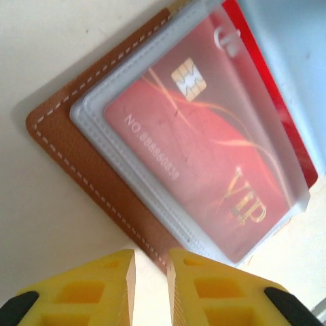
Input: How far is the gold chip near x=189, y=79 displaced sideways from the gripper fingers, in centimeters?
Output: Best guess: 1.2cm right.
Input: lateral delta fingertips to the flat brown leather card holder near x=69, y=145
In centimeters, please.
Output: Should be 2.6cm left.
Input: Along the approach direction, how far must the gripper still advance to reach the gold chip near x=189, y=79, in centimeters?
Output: Still 2.1cm.
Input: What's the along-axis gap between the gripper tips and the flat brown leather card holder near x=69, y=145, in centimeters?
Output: Approximately 0.8cm.
